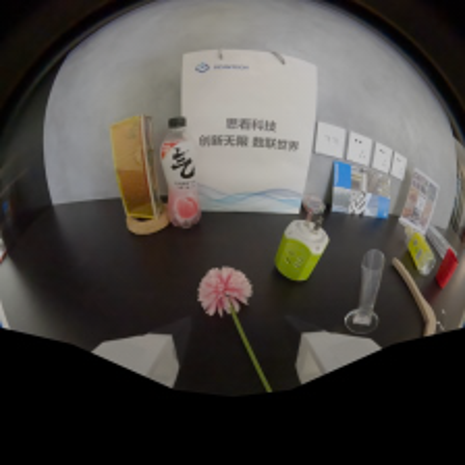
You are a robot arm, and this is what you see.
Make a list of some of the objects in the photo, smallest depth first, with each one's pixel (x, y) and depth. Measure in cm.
1. clear glass vase: [360, 320]; 15.5 cm
2. pink flower: [221, 289]; 19.1 cm
3. green soap dispenser bottle: [302, 245]; 20.4 cm
4. pink beverage bottle: [177, 154]; 25.8 cm
5. white paper bag: [250, 115]; 27.4 cm
6. white wall socket: [360, 146]; 35.4 cm
7. white wall socket: [331, 140]; 36.1 cm
8. blue and white box: [358, 189]; 40.6 cm

